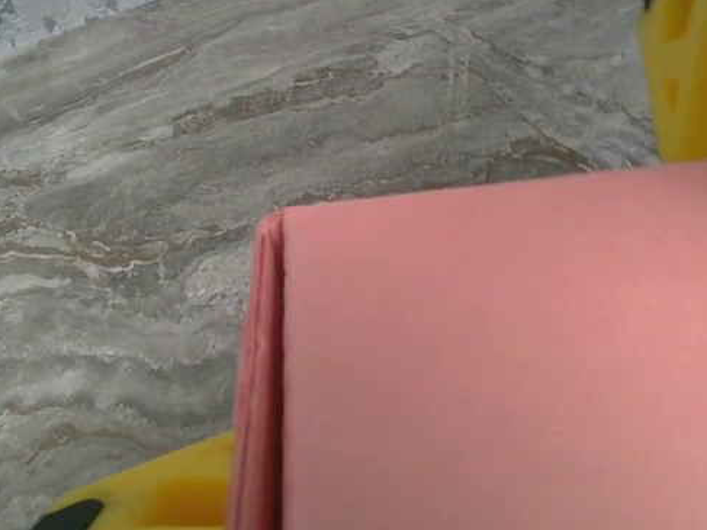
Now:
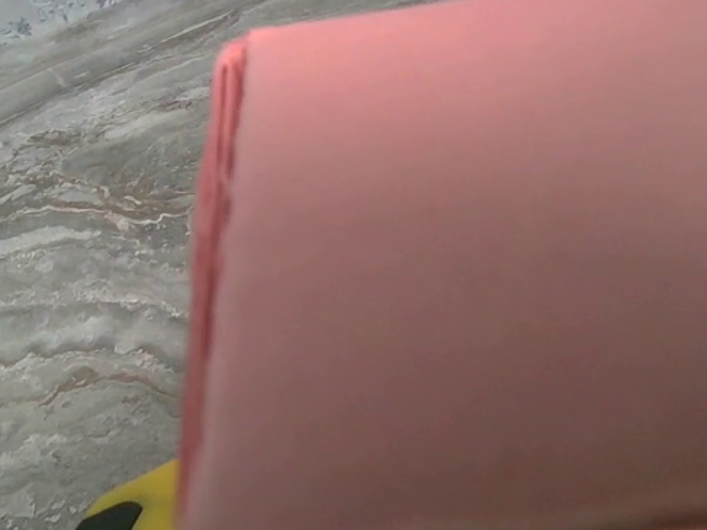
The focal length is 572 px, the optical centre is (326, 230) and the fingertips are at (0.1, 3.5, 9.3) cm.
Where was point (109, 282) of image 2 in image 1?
[83, 333]
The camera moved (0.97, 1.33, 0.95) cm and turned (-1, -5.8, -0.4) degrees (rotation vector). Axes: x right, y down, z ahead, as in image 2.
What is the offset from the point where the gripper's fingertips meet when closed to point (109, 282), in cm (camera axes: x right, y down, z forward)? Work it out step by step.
Match in image 1: (83, 333)
Lens distortion: small
Without the rotation = (83, 333) rotated by (1, 5.8, 0.4) degrees = (149, 318)
Shift in x = 149 − 109 = 40 px
Pixels from centre = 149 − 326 = -177 px
Depth = (focal length × move right − pixels from centre × move ahead) / shift = (572 × 0.97 − (-177) × 0.95) / 40 = (554.84 − (-168.15)) / 40 = 722.99 / 40 = 18.1 cm
Right of the camera = (x − centre x) × depth / focal length = (109 − 326) × 18.1 / 572 = -6.9 cm
Down from the camera = (y − centre y) × depth / focal length = (282 − 230) × 18.1 / 572 = 1.6 cm
From the fingertips = (right, down, depth) − fingertips = (-6.9, 1.6, 18.1) − (0.1, 3.5, 9.3) = (-7.0, -1.9, 8.8) cm
If I closed now, would that point be between the fingertips? no
